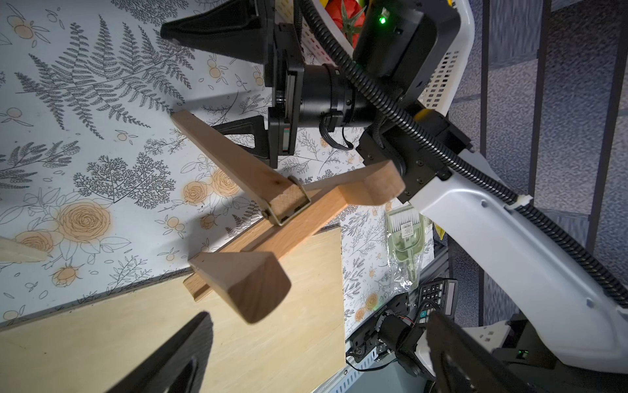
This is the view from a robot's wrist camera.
If the gripper were to line up with the plywood board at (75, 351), would it shift left or right?
left

What forward advance puts the fingertips level with the plywood board?
3.1 inches

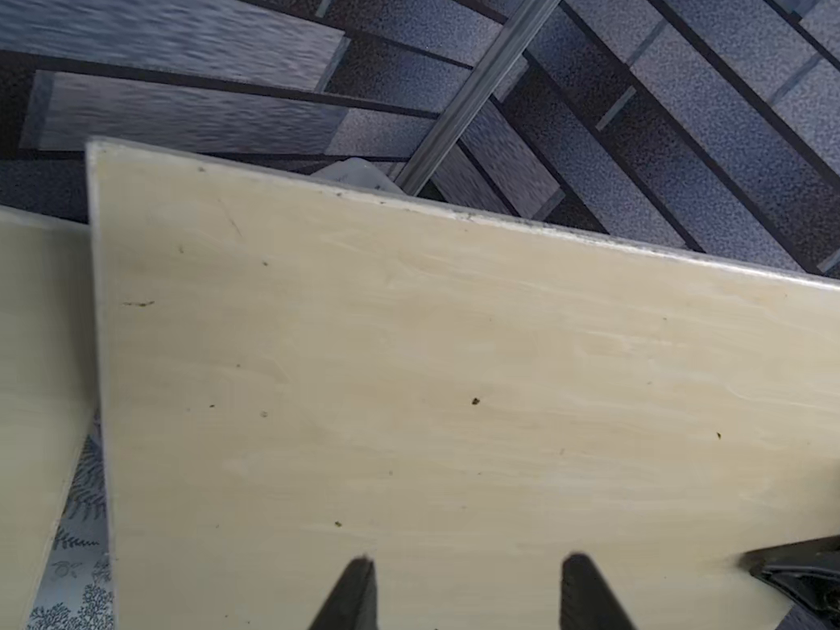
What forward advance puts the fingertips level with the board at (467, 395)?
5.0 inches

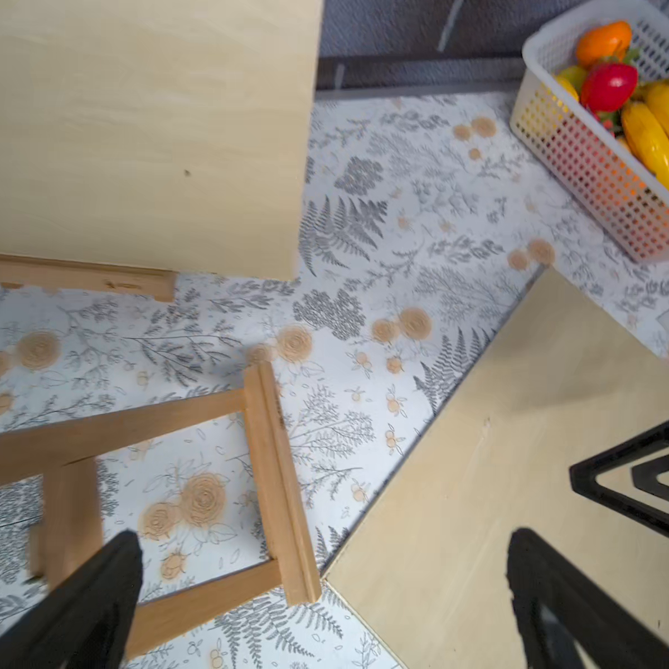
What forward advance puts the fingertips level with the wooden easel at (56, 451)?
2.7 inches

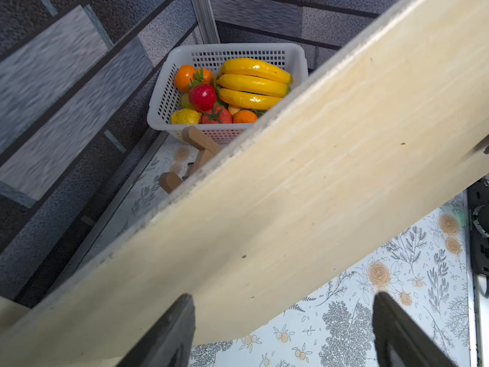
What forward advance puts the fingertips level with the board at (365, 149)?
2.7 inches

